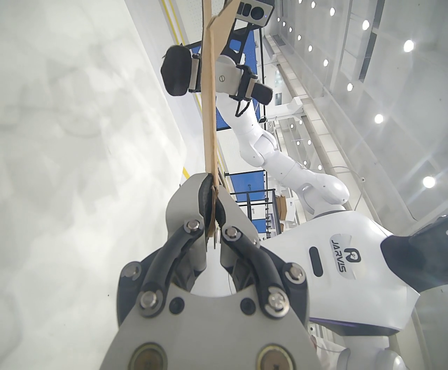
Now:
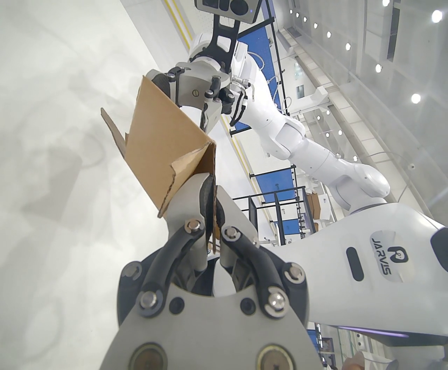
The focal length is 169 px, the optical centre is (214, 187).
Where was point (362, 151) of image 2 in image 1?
[327, 161]
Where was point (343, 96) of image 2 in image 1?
[316, 109]
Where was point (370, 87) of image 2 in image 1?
[340, 103]
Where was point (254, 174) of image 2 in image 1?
[229, 173]
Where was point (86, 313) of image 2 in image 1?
[59, 308]
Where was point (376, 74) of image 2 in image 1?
[347, 92]
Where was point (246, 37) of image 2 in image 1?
hidden
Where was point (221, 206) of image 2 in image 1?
[222, 206]
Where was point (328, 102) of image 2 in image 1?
[302, 112]
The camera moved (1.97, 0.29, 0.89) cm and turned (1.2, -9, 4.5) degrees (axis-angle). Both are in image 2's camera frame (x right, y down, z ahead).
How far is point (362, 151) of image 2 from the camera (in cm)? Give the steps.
In image 1: (327, 161)
Lens distortion: too large to triangulate
Depth ≈ 405.2 cm
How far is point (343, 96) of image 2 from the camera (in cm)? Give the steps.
In image 1: (316, 109)
Lens distortion: too large to triangulate
Depth ≈ 448.0 cm
